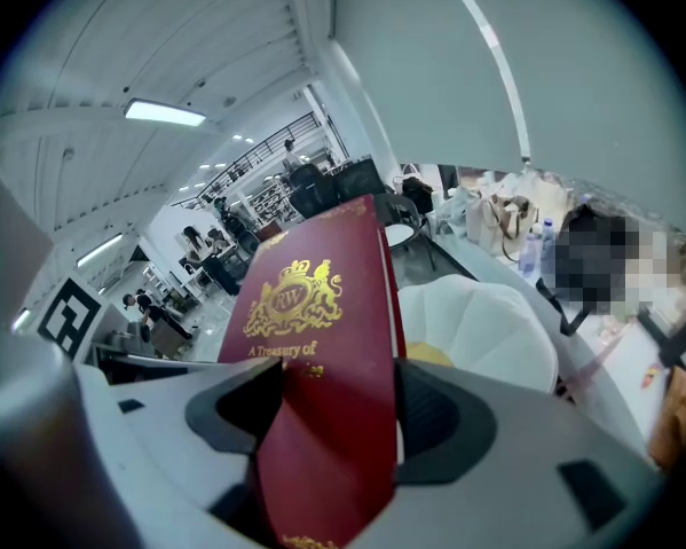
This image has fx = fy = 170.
The spot at (419, 293) is it farther from camera than the spot at (255, 313)? -> yep
Is the spot at (357, 425) nearer the camera than the spot at (202, 136) is? -> yep
What's the depth to the spot at (271, 281), in cm? -> About 13.1 cm from the camera.
Okay, the spot at (490, 201) versus the spot at (275, 327): which one's closer to the camera? -> Pretty sure it's the spot at (275, 327).
Please compute the straight-line distance between the spot at (419, 293) and the spot at (255, 313). [cm] -> My estimate is 82.1 cm.
